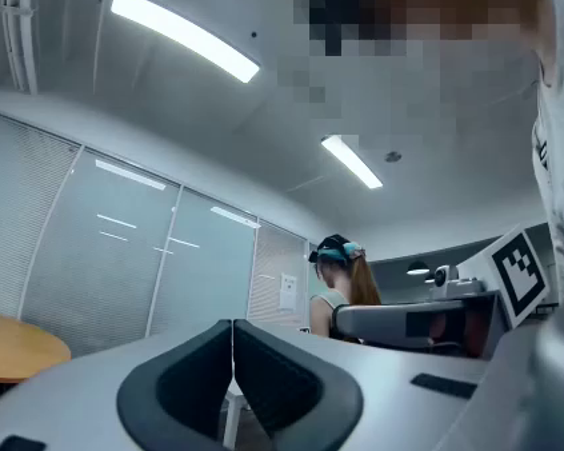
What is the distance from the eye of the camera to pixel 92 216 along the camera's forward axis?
1.210 m

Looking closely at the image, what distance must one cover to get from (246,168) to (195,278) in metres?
1.606

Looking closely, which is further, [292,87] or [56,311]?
[292,87]

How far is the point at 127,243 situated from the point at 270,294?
68.73 inches

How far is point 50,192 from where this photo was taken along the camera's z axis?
0.948m

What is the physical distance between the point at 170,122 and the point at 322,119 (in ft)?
6.274

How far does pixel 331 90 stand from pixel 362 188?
1.928 metres

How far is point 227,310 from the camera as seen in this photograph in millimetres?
1982

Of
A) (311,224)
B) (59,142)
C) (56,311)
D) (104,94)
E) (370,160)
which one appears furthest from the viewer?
(311,224)

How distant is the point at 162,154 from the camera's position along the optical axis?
1808 millimetres

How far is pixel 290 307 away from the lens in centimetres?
268.6

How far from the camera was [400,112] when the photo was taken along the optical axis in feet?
7.627

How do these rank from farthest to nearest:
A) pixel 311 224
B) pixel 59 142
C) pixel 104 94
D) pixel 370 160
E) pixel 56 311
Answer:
1. pixel 311 224
2. pixel 370 160
3. pixel 104 94
4. pixel 59 142
5. pixel 56 311

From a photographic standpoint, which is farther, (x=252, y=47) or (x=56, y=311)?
(x=252, y=47)

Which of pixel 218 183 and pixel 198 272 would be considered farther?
pixel 218 183

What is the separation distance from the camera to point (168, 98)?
196.9 cm

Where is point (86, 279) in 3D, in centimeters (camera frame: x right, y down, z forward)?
(-151.6, 44.4, 108.3)

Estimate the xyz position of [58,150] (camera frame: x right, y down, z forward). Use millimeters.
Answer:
(-1908, -699, 1016)

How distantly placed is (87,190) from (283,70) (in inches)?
92.83

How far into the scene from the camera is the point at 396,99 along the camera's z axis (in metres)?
2.180

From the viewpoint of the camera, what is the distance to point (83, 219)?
3.763ft

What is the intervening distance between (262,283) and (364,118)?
248.6 cm

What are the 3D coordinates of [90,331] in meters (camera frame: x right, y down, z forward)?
(-1.456, 0.868, 1.011)
